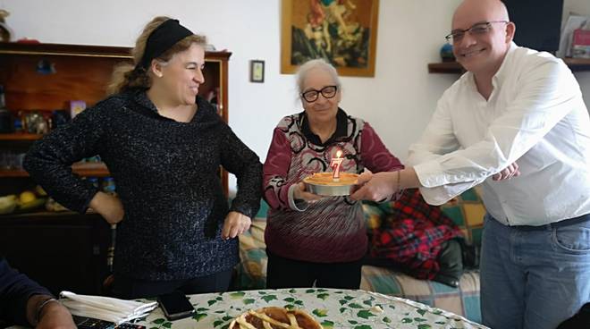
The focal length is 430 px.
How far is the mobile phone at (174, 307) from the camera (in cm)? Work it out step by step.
Edge pixels: (161, 310), (190, 301)
True size parallel to the image plane: about 8.0 cm
Apparent size = sqrt((190 - 161)^2 + (310 - 301)^2) = 30 px
Depth = focal length * true size / apparent size = 430 * 8.0 / 30 = 114.7 cm
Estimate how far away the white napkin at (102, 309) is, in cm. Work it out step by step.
Edge pixels: (60, 297), (155, 308)
True size parallel to the image plane: about 25.0 cm
Apparent size = sqrt((155 - 60)^2 + (308 - 297)^2) = 96 px
Depth = focal length * true size / apparent size = 430 * 25.0 / 96 = 112.0 cm
